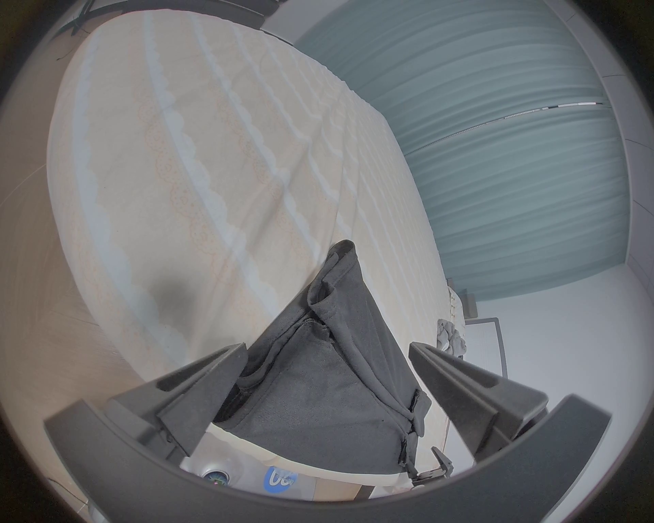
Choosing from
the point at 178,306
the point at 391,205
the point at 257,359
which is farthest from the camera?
the point at 391,205

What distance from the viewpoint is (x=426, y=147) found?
3.756 feet

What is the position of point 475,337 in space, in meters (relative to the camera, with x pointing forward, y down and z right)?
(1.296, 0.718, 1.424)

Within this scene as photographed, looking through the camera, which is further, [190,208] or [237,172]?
[237,172]

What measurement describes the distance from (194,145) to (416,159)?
1.595m

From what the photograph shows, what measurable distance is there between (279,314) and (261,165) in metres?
0.139

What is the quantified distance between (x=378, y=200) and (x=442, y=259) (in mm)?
1539

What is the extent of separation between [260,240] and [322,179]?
0.444 ft

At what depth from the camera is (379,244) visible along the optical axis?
1.076 feet

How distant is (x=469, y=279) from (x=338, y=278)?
6.374ft

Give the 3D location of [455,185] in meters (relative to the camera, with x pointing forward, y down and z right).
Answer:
(1.171, -0.627, 1.060)

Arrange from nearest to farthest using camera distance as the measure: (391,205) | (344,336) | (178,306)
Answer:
(178,306) → (344,336) → (391,205)

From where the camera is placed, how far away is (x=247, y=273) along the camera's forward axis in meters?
0.128

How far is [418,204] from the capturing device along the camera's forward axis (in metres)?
0.883

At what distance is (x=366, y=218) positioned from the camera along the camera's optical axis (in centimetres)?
30.9

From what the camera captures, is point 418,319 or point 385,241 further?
point 418,319

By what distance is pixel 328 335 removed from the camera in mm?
166

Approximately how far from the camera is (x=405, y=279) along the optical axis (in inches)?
16.36

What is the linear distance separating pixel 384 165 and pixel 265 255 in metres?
0.537

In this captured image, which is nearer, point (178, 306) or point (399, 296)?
point (178, 306)

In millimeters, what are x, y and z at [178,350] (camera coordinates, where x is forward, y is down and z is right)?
(80, 53, -89)

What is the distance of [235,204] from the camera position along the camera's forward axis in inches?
5.02

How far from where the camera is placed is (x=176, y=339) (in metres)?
0.081
